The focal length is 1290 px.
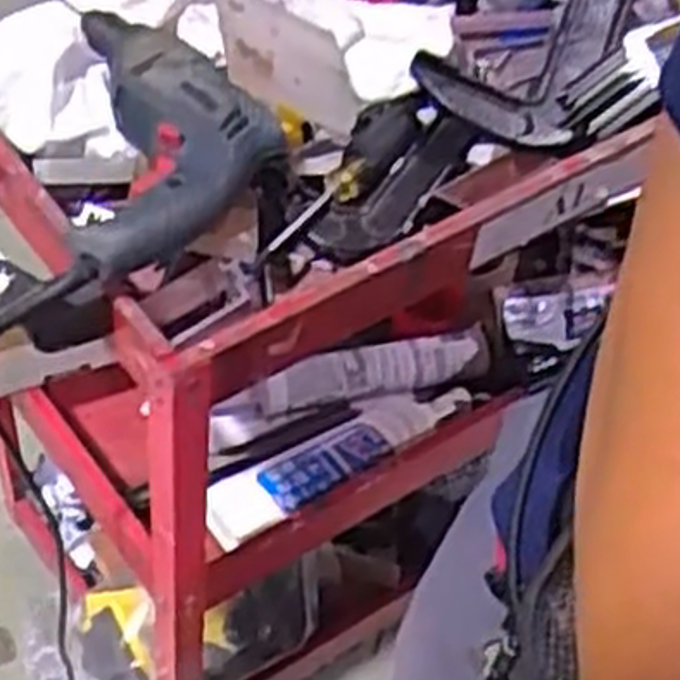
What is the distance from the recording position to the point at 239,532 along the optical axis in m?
1.094

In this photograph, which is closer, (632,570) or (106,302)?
(632,570)

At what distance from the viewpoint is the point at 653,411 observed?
0.286m

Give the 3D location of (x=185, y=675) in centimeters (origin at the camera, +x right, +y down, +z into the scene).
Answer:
(-14.2, 30.9, 116.7)

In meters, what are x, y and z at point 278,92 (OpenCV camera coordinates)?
(-0.045, -0.177, 0.945)

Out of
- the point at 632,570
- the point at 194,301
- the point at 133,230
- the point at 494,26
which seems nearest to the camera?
the point at 632,570

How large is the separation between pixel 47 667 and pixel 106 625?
0.431 feet

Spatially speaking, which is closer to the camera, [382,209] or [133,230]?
[133,230]

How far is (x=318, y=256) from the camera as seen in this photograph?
3.101 feet

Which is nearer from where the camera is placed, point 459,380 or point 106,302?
point 106,302

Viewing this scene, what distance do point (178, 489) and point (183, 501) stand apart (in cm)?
1.4

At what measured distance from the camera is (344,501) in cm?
110.6

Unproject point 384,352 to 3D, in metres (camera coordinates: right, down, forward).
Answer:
(0.041, 0.013, 1.245)

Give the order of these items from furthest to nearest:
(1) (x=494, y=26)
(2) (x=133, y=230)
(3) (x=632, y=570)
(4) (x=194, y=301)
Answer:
(1) (x=494, y=26)
(4) (x=194, y=301)
(2) (x=133, y=230)
(3) (x=632, y=570)

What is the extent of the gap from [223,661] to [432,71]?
64.0 centimetres

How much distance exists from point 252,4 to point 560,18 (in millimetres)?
282

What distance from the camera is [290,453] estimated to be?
3.832ft

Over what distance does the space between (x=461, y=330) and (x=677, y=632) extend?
0.982 m

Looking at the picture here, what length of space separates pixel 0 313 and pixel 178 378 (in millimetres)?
120

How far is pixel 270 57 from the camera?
0.957m

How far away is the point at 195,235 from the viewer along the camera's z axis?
838mm

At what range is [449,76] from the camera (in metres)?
1.007

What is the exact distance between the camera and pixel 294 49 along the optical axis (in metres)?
0.977
